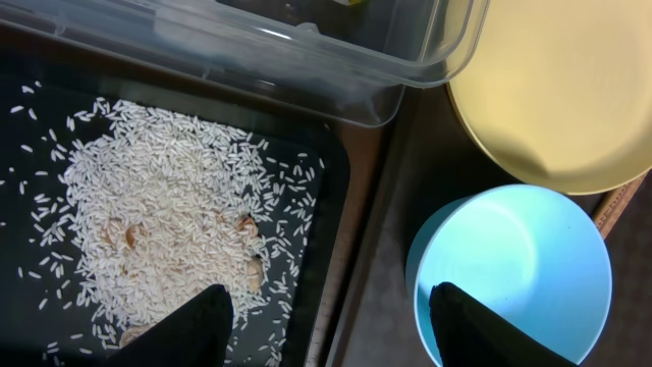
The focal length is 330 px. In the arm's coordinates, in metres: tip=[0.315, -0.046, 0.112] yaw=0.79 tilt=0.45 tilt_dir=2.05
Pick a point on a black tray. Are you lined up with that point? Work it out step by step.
Black tray: pixel (33, 327)
Where the gripper would land: (300, 231)
Error right in the picture ≈ -0.158 m
Error up in the picture ≈ -0.055 m
Picture right, in the arm's axes = (cos(yaw), sin(yaw)) = (cos(0.79), sin(0.79)) = (0.704, 0.710)
Picture up, in the arm's axes = (-sin(yaw), cos(yaw)) = (-0.710, 0.704)
Move = error right * picture right + error up * picture up = -0.158 * (0.704, 0.710) + (-0.055) * (-0.710, 0.704) = (-0.072, -0.151) m
Target = tip + move = (0.315, -0.046) + (-0.072, -0.151) = (0.243, -0.197) m
Length of the move = sqrt((-0.072)^2 + (-0.151)^2) = 0.167 m
Lined up (within 0.02 m)? 0.167 >= 0.02, so no
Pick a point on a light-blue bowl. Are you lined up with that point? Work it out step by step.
Light-blue bowl: pixel (510, 244)
Where the gripper would land: (300, 231)
Error right in the picture ≈ 0.144 m
Error up in the picture ≈ -0.011 m
Picture right, in the arm's axes = (cos(yaw), sin(yaw)) = (cos(0.79), sin(0.79)) = (0.704, 0.710)
Picture up, in the arm's axes = (-sin(yaw), cos(yaw)) = (-0.710, 0.704)
Move = error right * picture right + error up * picture up = 0.144 * (0.704, 0.710) + (-0.011) * (-0.710, 0.704) = (0.109, 0.094) m
Target = tip + move = (0.315, -0.046) + (0.109, 0.094) = (0.424, 0.048) m
Length of the move = sqrt(0.109^2 + 0.094^2) = 0.144 m
Lined up (within 0.02 m)? 0.144 >= 0.02, so no
